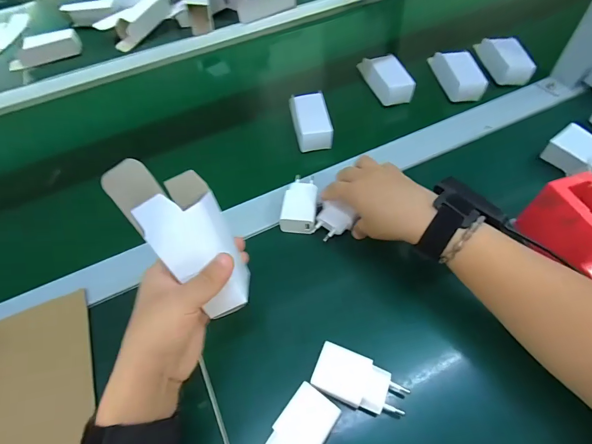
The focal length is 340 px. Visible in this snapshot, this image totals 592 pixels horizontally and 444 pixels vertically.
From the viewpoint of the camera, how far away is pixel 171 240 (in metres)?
0.24

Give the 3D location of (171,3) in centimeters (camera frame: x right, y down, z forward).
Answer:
(-25.9, -45.5, 70.6)

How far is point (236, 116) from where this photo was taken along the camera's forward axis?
2.828 feet

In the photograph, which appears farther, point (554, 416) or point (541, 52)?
point (541, 52)

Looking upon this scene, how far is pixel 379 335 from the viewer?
37.7cm

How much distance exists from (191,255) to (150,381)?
8.8 centimetres

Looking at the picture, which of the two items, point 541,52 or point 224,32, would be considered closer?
point 541,52

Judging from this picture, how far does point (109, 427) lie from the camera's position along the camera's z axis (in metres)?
0.22

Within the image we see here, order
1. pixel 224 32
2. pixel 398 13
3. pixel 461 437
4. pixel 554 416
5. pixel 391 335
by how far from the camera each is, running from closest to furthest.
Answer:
pixel 554 416 → pixel 461 437 → pixel 391 335 → pixel 224 32 → pixel 398 13

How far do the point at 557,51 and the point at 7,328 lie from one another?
0.81 metres

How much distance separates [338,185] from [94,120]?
3.049ft

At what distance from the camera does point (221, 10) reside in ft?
2.43

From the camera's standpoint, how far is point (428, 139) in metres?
0.53

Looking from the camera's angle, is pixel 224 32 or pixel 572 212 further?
pixel 224 32

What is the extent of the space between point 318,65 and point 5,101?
2.075 feet

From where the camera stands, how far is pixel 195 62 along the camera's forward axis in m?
0.80

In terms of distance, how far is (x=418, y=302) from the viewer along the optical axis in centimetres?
36.6

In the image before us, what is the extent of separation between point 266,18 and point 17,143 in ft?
2.33

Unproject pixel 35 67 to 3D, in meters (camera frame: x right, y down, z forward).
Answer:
(-0.516, -0.306, 0.674)

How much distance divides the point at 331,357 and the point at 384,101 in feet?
1.33

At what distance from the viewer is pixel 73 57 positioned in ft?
2.27

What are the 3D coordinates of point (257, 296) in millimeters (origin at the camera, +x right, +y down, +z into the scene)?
(-44, 85, 391)

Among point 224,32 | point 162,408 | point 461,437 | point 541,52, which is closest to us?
point 162,408
